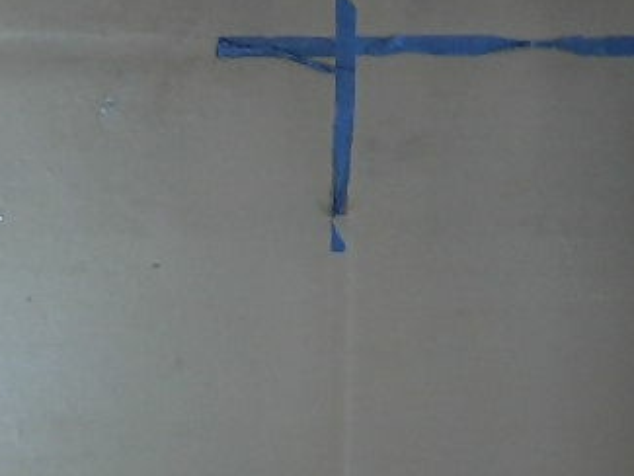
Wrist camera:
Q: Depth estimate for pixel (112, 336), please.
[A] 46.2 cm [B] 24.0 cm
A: [A]
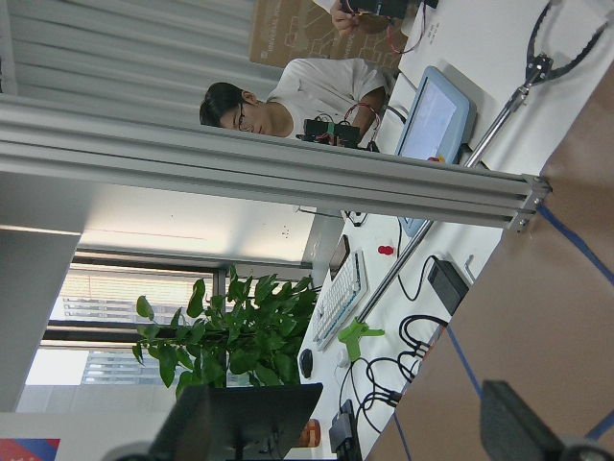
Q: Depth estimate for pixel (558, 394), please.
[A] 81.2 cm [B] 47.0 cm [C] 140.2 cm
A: [B]
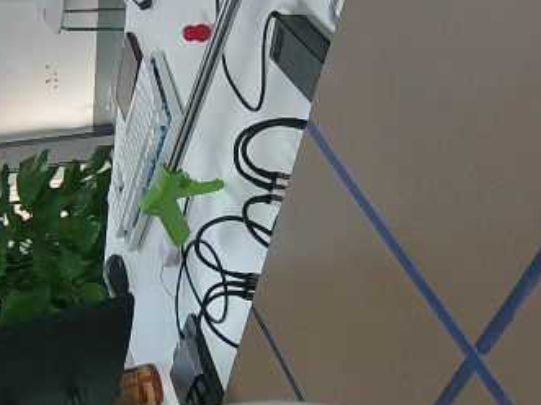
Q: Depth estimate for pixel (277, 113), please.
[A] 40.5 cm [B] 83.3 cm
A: [B]
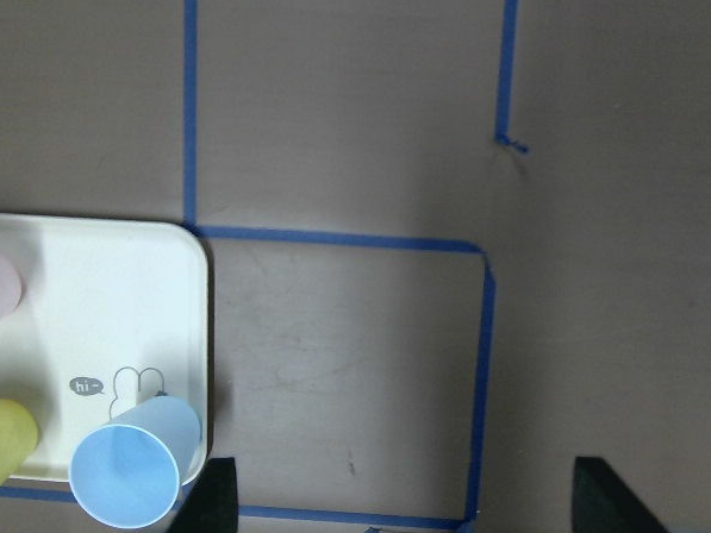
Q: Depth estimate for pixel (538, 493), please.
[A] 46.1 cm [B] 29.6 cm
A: [A]
